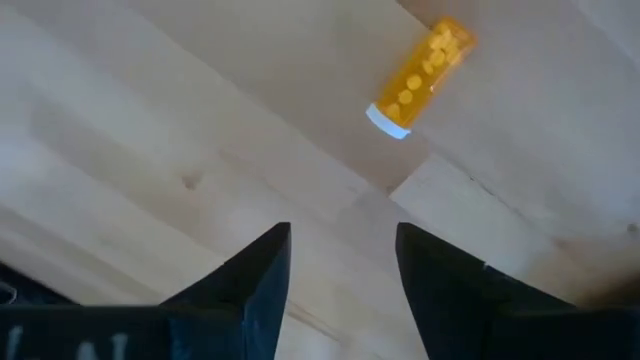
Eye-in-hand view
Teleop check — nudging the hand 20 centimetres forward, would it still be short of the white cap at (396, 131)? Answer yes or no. no
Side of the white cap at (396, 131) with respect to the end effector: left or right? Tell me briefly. To grasp the white cap at (396, 131), the jaws have to slide right.
